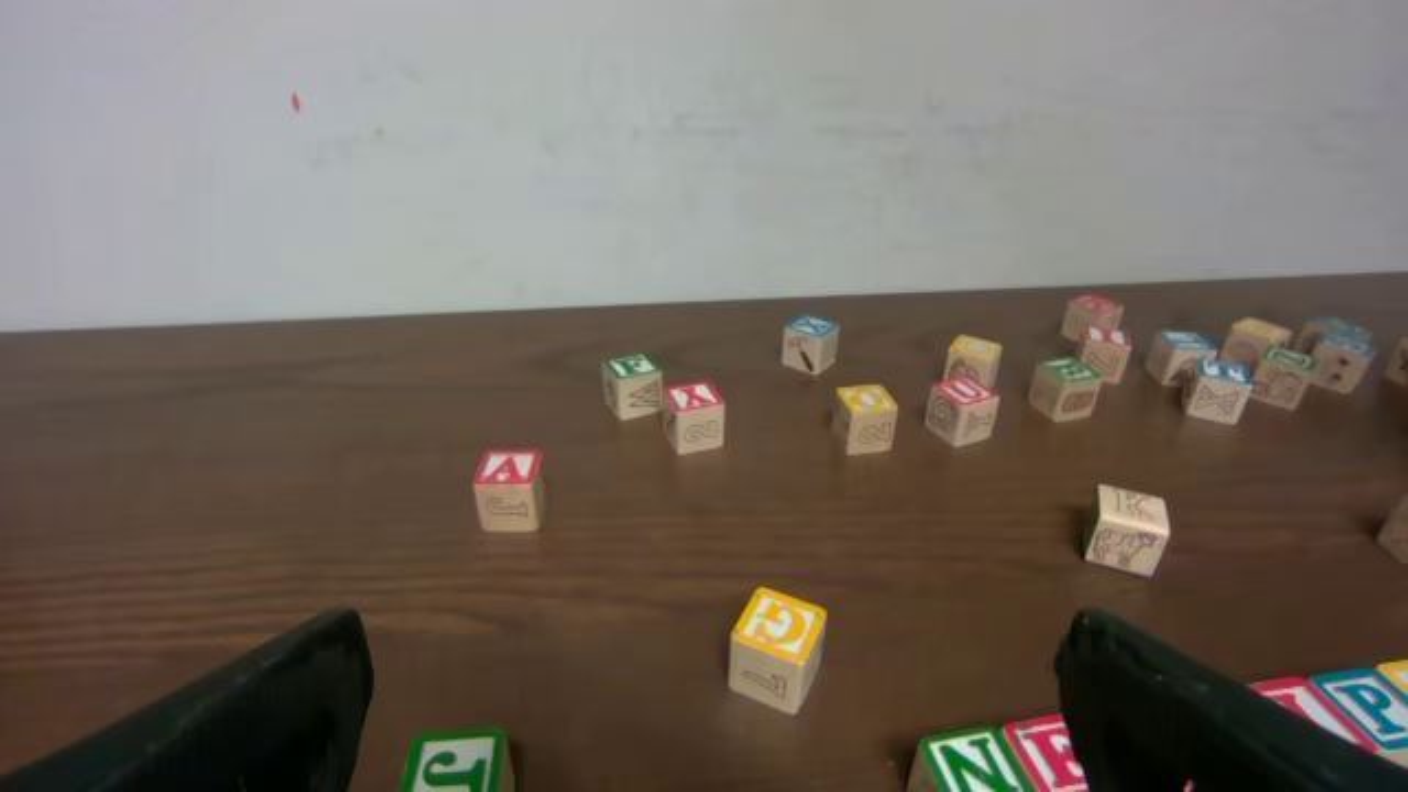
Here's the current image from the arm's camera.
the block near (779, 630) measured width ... 34 mm.
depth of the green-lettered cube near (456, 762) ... 227 mm.
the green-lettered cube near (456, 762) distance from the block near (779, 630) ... 122 mm.
